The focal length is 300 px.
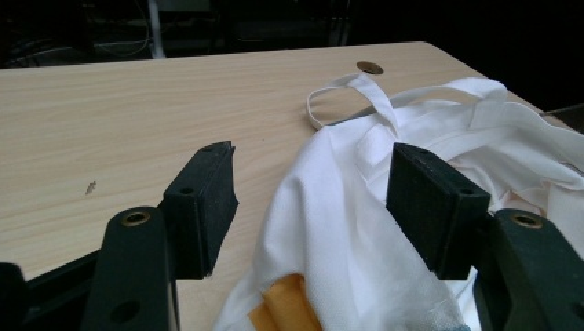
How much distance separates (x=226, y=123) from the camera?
360 millimetres

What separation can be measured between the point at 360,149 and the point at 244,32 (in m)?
1.051

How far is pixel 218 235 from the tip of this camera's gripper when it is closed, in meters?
0.044

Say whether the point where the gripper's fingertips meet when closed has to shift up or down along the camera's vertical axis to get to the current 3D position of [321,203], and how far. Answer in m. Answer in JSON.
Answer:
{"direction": "down", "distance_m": 0.020}

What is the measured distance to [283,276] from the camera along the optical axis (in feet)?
0.525

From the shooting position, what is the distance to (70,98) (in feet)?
1.140

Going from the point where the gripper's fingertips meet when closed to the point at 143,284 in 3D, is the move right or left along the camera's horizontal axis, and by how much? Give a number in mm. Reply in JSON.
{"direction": "left", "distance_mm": 36}

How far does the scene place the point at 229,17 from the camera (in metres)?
1.174

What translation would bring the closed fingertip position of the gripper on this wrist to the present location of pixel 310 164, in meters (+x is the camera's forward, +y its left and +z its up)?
(0.081, -0.002, 0.003)

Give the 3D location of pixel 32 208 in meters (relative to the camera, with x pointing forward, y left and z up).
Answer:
(0.242, 0.212, -0.035)

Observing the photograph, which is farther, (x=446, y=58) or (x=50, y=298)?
(x=446, y=58)

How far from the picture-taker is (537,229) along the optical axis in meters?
0.068

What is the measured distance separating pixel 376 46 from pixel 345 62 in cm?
13.1

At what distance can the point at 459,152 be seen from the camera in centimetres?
29.4

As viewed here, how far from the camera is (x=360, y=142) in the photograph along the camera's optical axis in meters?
0.213

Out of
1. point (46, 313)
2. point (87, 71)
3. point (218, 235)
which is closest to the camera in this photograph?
point (46, 313)

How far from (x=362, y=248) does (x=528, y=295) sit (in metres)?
0.106

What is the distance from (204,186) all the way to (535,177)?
1.081ft

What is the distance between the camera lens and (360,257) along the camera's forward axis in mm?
155

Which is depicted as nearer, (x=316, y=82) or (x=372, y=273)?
(x=372, y=273)

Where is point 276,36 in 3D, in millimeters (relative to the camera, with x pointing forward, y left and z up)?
(1174, 63, 508)

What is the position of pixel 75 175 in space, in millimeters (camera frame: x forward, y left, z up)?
(272, 199, -9)

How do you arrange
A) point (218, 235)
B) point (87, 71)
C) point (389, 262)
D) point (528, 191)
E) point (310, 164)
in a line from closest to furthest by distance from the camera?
point (218, 235)
point (389, 262)
point (310, 164)
point (528, 191)
point (87, 71)

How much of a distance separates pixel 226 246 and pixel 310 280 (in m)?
0.123

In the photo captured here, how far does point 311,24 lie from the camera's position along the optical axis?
1.259 meters

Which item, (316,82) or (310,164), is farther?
(316,82)

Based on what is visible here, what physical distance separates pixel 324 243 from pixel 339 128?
0.115m
